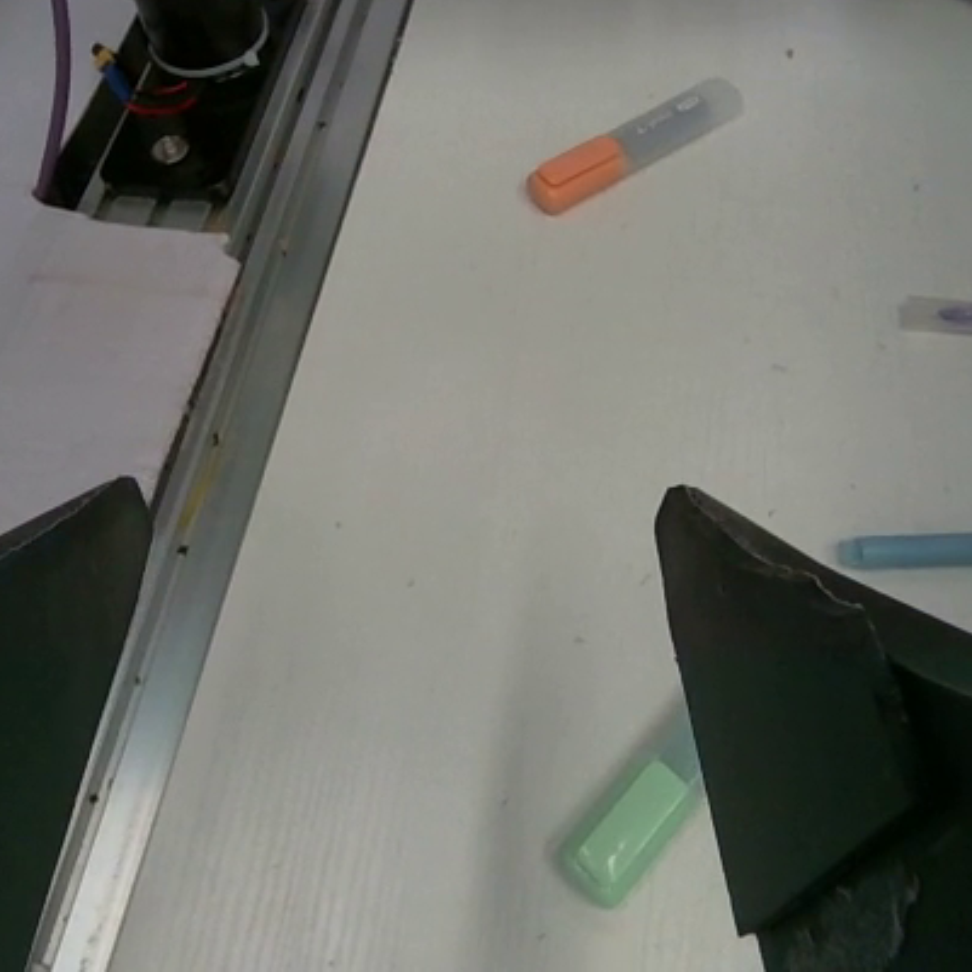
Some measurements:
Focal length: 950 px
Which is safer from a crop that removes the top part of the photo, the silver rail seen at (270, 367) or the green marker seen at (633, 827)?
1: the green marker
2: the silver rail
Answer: 1
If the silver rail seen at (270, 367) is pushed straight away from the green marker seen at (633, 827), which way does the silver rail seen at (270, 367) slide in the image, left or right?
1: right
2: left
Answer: 2
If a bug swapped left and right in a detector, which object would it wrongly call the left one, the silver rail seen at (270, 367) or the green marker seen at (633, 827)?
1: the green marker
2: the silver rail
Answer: 1
